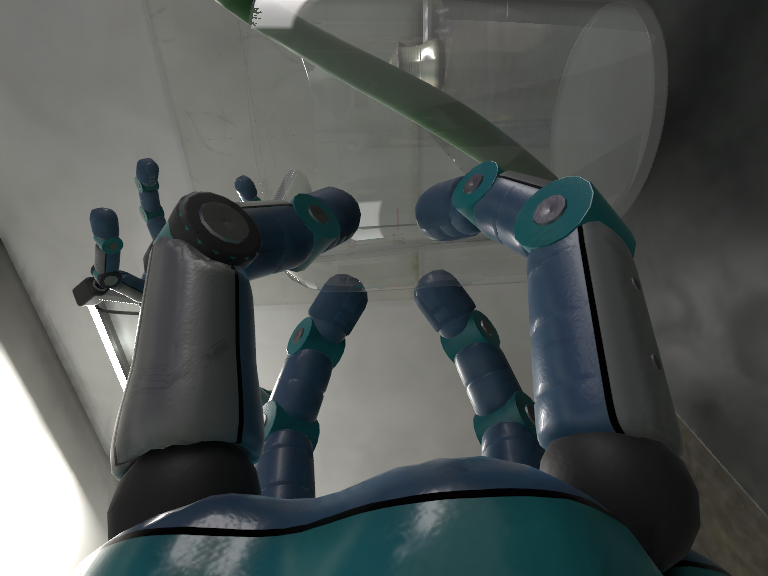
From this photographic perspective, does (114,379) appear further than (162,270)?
Yes

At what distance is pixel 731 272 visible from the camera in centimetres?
13.8

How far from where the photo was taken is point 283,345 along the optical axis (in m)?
2.03

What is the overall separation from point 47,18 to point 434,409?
7.560 feet

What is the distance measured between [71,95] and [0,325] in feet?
3.42

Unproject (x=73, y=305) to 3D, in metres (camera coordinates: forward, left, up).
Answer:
(1.938, 1.477, -0.083)

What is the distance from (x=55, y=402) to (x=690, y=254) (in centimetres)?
264.7

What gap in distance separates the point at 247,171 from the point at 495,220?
68.08 inches

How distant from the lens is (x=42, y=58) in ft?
4.85

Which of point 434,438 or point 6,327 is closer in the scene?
point 6,327

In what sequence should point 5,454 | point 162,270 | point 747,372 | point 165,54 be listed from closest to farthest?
1. point 162,270
2. point 747,372
3. point 165,54
4. point 5,454

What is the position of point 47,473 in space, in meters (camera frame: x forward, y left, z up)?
(1.979, 1.635, -0.901)

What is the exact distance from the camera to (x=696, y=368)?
0.16 meters

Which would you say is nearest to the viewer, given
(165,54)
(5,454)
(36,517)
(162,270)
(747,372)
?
(162,270)

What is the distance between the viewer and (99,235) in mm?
270

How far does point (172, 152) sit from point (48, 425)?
59.07 inches

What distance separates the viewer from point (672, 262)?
0.548 feet

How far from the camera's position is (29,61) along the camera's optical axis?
1484mm

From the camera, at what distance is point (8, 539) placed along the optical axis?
1.77 m

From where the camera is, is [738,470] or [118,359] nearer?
[738,470]

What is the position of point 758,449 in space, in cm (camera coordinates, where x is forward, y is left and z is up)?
(13.0, -12.0, -5.2)

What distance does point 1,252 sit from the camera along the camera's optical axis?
5.869 ft

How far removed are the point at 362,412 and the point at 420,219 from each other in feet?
7.33
